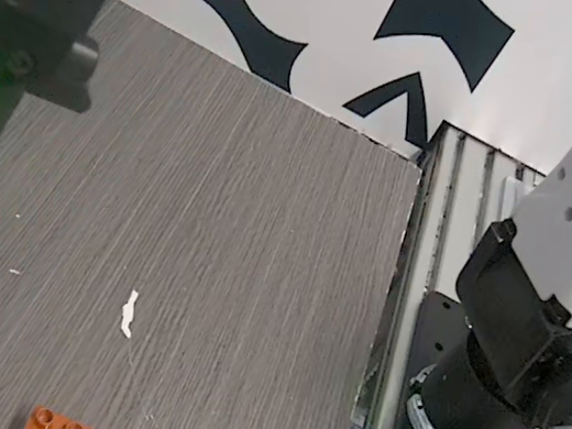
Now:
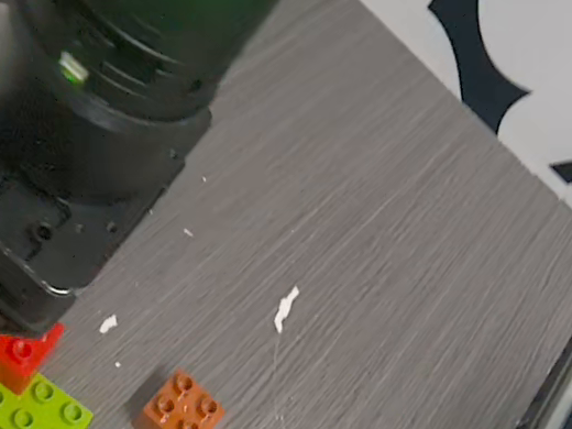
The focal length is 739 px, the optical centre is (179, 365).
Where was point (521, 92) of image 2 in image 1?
[299, 46]
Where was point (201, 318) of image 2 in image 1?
[49, 348]
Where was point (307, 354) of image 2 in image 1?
[161, 349]
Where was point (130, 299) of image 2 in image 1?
out of view
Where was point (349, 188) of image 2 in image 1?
[159, 182]
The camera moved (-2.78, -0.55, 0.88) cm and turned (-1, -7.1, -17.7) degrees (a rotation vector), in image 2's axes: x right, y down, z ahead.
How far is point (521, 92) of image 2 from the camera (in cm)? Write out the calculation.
In image 1: (299, 46)
Lens distortion: small, but non-square pixels can throw off triangulation
Depth by eye ≈ 64.6 cm
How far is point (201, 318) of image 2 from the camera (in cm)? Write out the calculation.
In image 1: (49, 348)
Lens distortion: small
Corrected for the turn = (49, 348) rotated by (1, 7.1, 17.7) degrees = (153, 311)
Disparity in x = 153 − 201 = -48 px
Pixels from centre = 153 − 179 = -26 px
Depth = (focal length × move right − pixels from centre × move ahead) / disparity = (739 × (-2.78) − (-26) × 0.88) / (-48) = (-2054.42 − (-22.88)) / (-48) = -2031.54 / (-48) = 42.3 cm
